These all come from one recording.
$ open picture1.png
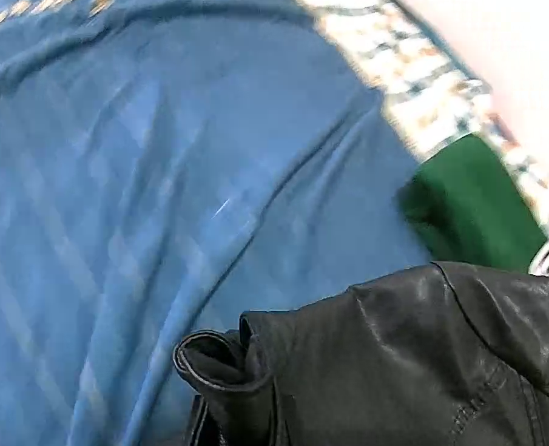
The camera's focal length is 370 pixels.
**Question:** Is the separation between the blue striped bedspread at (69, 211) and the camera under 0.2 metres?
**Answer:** nope

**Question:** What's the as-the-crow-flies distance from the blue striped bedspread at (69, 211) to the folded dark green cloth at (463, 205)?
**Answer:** 0.461 metres

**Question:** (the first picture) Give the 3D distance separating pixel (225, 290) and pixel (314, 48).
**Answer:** 0.478 metres

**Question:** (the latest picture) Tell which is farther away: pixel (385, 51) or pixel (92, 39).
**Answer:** pixel (385, 51)

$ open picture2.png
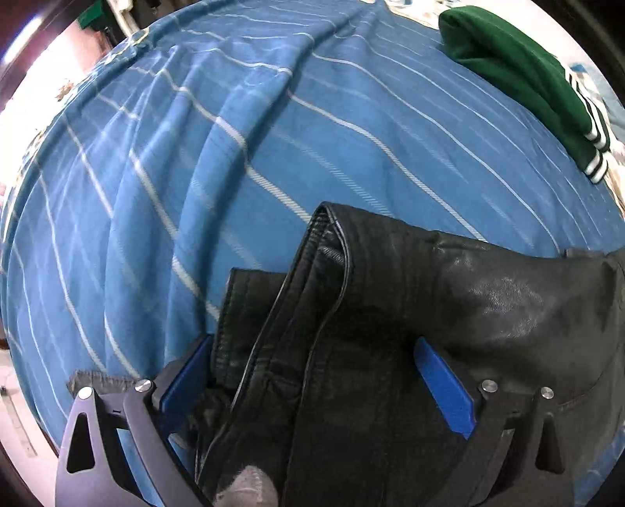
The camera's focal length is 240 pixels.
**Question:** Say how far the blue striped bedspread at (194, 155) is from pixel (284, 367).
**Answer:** 0.129 metres

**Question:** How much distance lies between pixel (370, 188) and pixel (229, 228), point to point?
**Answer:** 0.074 metres

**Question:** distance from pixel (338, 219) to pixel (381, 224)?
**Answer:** 0.021 metres

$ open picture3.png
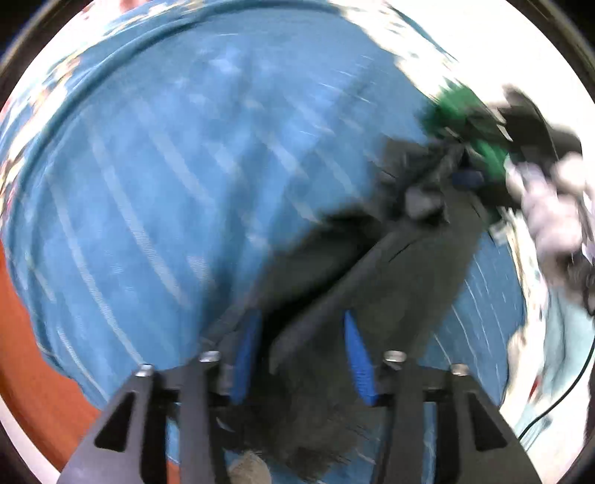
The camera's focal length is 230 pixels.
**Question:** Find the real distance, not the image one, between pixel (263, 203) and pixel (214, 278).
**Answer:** 0.083 metres

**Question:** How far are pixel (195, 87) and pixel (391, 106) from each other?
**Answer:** 0.325 metres

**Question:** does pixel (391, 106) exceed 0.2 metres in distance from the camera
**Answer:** yep

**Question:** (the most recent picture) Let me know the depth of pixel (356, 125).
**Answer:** 0.279 metres

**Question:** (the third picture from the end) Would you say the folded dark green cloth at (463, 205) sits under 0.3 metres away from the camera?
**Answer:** nope

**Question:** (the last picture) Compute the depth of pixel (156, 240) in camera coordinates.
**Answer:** 0.172 metres

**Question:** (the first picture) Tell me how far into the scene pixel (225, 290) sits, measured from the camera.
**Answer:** 0.335 metres

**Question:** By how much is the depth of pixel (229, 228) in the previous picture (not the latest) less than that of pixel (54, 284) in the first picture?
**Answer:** 0.156 metres

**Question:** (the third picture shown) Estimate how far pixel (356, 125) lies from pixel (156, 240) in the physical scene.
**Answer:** 0.285 metres

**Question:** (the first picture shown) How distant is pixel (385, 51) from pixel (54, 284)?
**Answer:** 0.775 metres

